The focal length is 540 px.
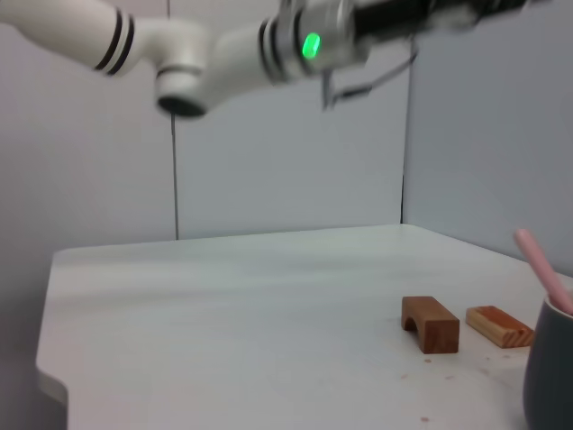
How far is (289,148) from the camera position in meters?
0.893

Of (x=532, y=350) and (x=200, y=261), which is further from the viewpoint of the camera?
(x=200, y=261)

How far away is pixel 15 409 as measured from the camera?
0.807 m

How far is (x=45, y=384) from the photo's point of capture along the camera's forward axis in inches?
16.22

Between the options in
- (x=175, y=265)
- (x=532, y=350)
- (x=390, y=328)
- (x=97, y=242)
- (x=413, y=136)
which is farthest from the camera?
(x=413, y=136)

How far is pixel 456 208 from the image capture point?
34.18 inches

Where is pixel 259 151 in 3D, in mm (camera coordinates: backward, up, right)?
(-878, 102, -43)

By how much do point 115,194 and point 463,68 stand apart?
55.5 cm

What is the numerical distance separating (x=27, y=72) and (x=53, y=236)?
0.229 metres

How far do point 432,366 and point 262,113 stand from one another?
0.543 metres

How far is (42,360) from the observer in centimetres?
43.3

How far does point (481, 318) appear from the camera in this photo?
48.8cm

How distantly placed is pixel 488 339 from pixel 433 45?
56.1 cm

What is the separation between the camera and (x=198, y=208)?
86.1 centimetres

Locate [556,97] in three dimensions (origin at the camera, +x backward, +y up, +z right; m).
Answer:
(-0.688, 0.147, 0.339)

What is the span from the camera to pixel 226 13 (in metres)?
0.824

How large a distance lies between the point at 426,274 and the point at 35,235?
0.543 metres

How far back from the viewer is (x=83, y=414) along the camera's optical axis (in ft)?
1.166

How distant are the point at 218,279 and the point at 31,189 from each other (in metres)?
0.321

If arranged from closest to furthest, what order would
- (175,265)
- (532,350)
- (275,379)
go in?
(532,350)
(275,379)
(175,265)

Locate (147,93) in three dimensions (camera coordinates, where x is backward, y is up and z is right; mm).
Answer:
(-805, 178, -203)

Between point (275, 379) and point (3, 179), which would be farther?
point (3, 179)

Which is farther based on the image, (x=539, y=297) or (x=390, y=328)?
(x=539, y=297)
